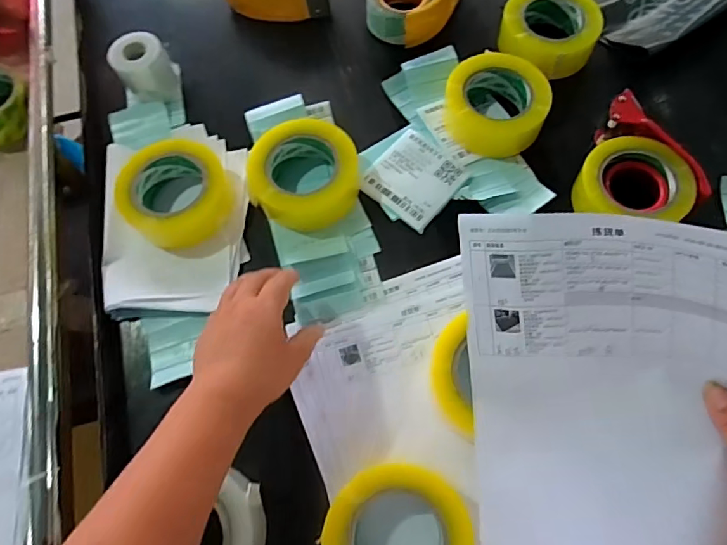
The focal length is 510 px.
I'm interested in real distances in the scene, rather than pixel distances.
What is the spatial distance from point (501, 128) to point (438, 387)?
1.138 ft

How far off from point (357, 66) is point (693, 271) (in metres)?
0.55

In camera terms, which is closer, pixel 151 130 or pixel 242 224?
pixel 242 224

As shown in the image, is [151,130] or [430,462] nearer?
[430,462]

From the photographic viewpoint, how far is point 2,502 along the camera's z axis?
489 millimetres

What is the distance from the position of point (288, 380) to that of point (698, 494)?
343 mm

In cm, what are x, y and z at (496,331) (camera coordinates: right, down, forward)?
(10.8, 4.8, 40.9)

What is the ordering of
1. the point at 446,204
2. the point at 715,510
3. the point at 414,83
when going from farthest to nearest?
the point at 414,83
the point at 446,204
the point at 715,510

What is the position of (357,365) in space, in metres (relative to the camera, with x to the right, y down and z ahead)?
(-0.006, 0.101, 0.555)

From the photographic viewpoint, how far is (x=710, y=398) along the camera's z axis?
0.37 m

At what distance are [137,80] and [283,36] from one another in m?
0.22

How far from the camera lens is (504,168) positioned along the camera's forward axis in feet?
2.11

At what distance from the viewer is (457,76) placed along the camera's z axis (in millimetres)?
625

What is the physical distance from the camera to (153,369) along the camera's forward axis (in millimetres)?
573

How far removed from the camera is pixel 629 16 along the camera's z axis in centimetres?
74.0

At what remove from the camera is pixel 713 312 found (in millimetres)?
326

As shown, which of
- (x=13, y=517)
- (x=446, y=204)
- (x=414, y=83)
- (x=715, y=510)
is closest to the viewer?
(x=715, y=510)

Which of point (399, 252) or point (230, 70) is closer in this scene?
point (399, 252)

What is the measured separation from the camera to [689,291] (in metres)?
0.33

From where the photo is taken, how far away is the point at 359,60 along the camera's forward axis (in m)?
0.72

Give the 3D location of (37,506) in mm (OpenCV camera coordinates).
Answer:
(-281, 201, 458)

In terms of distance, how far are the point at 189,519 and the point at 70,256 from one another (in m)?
0.43

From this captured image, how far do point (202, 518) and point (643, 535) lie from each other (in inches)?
14.11
